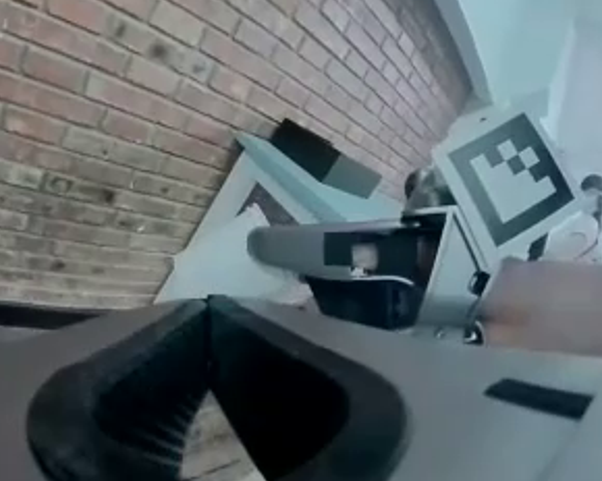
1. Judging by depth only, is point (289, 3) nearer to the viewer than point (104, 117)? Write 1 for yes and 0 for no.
0
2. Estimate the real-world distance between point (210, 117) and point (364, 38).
About 525 millimeters apart.
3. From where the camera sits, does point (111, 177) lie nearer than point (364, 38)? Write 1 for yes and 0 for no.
1
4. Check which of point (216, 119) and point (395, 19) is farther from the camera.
Point (395, 19) is farther.
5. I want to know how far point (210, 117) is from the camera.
Somewhere near 645 millimeters.
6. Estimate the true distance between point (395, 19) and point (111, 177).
My estimate is 949 millimeters.
